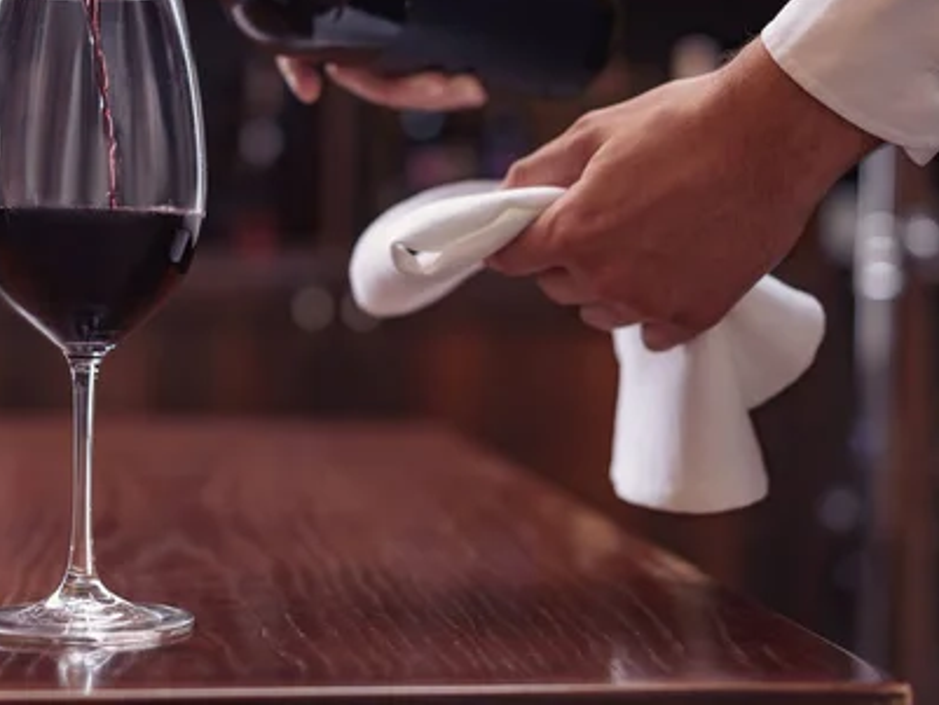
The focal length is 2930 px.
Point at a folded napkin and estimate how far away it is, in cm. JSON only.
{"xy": [654, 387], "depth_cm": 120.6}
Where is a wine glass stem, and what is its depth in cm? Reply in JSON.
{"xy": [83, 476], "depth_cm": 101.9}
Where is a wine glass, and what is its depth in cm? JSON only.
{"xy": [83, 223], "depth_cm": 101.9}
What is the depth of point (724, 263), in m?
1.145
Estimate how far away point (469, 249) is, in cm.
114.8
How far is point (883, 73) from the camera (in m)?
1.113
